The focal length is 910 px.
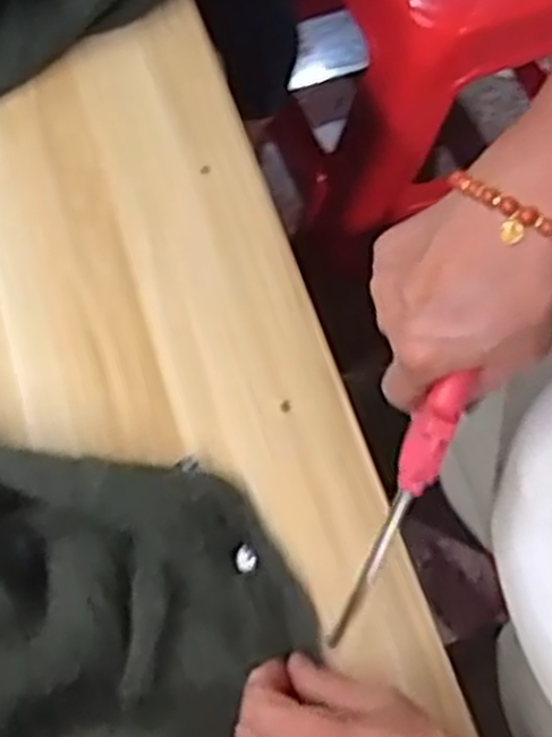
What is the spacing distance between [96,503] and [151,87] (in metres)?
0.320

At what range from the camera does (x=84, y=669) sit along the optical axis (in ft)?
1.639

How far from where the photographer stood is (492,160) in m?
0.413

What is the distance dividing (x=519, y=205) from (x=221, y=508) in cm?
24.7

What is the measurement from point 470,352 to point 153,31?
0.386 meters

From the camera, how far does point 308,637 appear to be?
21.20 inches

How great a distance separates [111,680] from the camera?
50.5cm

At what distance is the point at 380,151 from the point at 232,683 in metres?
0.743

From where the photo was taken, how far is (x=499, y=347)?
1.414ft

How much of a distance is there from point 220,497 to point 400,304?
171mm

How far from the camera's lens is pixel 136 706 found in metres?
0.507

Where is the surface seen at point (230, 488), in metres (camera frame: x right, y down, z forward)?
(-0.029, 0.067, 0.555)

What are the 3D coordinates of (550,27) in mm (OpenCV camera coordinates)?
(303, -381, 1016)

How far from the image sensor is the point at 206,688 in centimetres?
51.8

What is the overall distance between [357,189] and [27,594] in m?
0.793

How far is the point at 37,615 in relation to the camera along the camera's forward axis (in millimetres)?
497

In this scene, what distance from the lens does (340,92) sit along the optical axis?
4.849 feet

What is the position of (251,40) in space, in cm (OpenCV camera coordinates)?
(-2.7, -38.0, 101.3)
